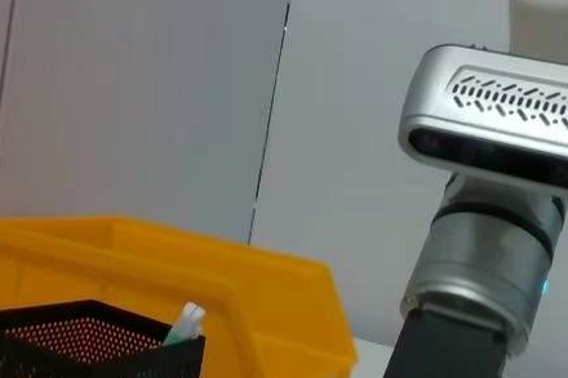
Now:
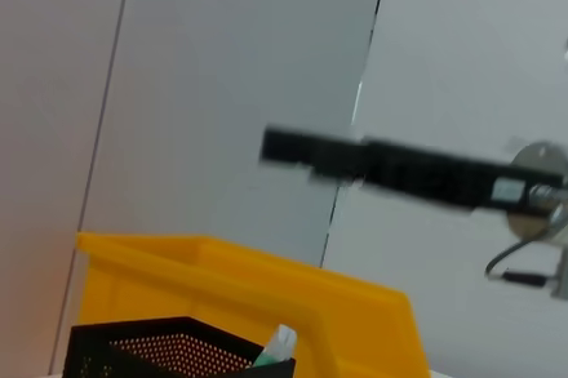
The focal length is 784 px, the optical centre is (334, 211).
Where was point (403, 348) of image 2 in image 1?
[325, 319]
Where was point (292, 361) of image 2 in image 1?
[201, 339]
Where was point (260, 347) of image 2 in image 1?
[168, 326]
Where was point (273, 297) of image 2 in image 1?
[185, 274]
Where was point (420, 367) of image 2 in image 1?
[343, 336]
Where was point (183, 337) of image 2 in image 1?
[89, 321]
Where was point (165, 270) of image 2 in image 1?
[73, 252]
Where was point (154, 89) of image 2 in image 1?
[56, 65]
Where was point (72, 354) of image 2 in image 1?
out of view
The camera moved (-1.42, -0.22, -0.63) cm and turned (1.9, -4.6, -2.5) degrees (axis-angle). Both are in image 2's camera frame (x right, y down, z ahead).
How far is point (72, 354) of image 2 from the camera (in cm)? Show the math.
In image 1: out of view, so can't triangulate
Depth ≈ 33.6 cm
